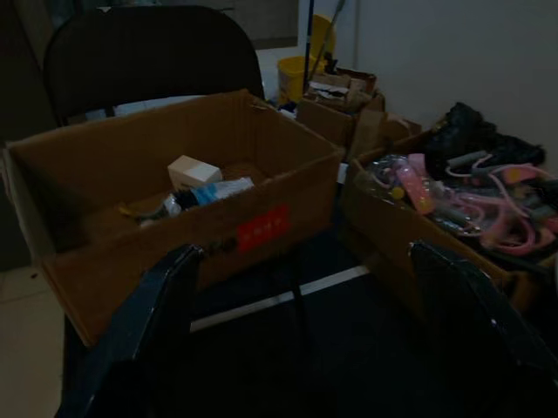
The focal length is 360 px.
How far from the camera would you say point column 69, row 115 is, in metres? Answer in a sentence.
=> Relative to the camera, point column 69, row 115 sits at a depth of 0.627 m.
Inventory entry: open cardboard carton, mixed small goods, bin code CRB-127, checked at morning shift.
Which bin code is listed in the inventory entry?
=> The bin code listed is CRB-127.
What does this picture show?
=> It shows a dimly lit room with open cardboard boxes, one nearly empty and another filled with pink and grey items, seen between the dark fingers of a gripper.
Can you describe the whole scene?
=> A large open cardboard box with a few small items inside stands in front of a dark chair, and another box on the right is packed with pink and grey items. More cardboard and a yellow bucket are in the background near a pale wall. Two dark gripper fingers reach in from the bottom of the view.
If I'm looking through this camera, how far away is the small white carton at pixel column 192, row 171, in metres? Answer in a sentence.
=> Looking through the camera, the small white carton at pixel column 192, row 171 is about 0.660 m away.
